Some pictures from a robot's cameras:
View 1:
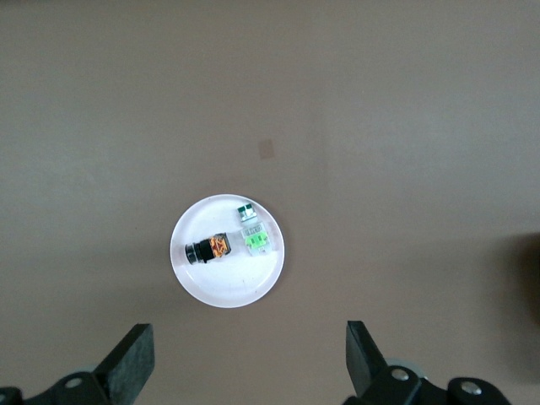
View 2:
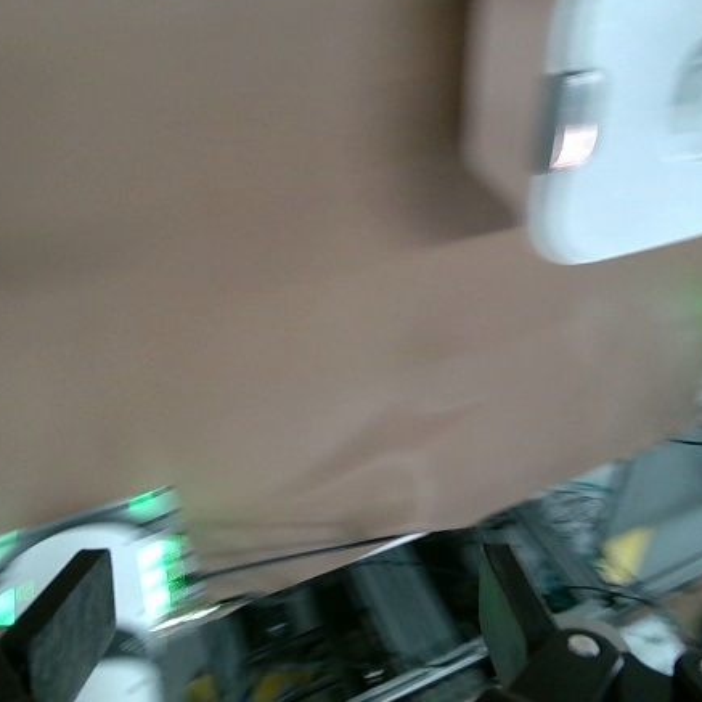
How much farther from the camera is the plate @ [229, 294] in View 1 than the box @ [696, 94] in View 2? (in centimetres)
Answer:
10.9cm
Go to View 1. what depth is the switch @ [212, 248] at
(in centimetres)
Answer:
51.4cm
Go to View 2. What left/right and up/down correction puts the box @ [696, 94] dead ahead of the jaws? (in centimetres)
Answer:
right: 26.1cm; up: 20.0cm
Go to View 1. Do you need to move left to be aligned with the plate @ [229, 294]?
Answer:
yes
